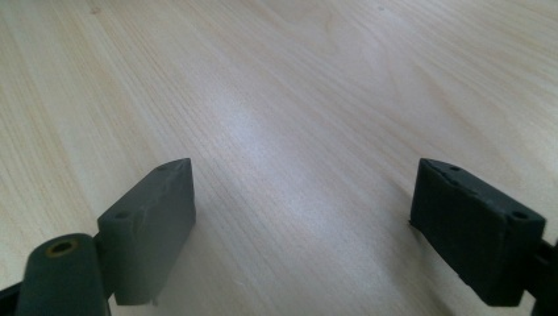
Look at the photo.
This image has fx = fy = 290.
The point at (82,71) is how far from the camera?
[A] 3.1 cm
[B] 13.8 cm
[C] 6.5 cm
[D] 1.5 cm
B

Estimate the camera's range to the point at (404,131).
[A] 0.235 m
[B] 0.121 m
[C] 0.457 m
B

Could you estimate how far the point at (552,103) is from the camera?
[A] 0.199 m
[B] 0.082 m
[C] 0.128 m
C

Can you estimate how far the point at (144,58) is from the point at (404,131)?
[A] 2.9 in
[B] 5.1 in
B

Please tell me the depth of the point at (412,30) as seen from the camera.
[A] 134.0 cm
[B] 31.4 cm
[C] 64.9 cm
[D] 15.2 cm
D

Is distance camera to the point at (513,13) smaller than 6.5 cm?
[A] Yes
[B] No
B

